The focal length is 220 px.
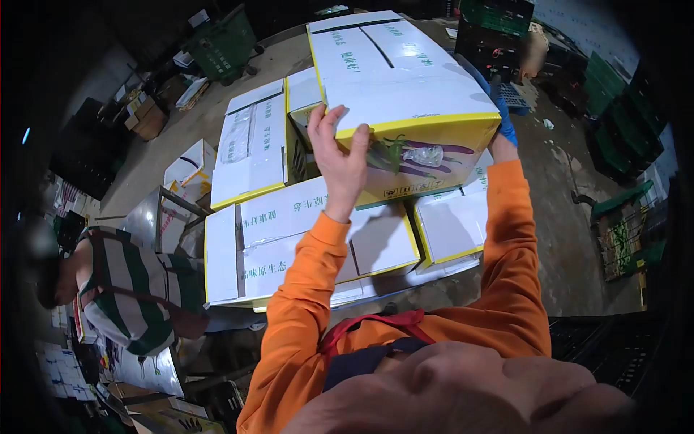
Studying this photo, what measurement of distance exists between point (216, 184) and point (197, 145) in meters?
1.688

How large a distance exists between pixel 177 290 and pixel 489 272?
0.983 meters

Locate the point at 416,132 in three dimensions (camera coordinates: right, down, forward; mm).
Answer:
(102, -136, 289)

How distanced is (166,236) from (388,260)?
5.061 feet

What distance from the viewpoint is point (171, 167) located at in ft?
5.732

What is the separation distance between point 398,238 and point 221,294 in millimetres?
475

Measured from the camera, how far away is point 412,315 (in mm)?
337

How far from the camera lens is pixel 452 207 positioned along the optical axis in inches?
19.69

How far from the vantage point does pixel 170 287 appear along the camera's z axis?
0.634 m

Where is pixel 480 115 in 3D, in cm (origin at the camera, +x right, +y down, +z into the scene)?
(20.4, -16.9, 26.1)

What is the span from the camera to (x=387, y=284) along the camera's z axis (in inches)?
28.36

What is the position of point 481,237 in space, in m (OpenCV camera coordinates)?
(0.329, 0.027, 0.469)

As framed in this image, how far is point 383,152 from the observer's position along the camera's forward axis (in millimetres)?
325

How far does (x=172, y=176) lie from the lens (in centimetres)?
183.1

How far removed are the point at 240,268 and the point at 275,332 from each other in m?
0.309

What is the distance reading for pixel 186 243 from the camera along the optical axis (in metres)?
1.531

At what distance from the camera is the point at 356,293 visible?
0.738m
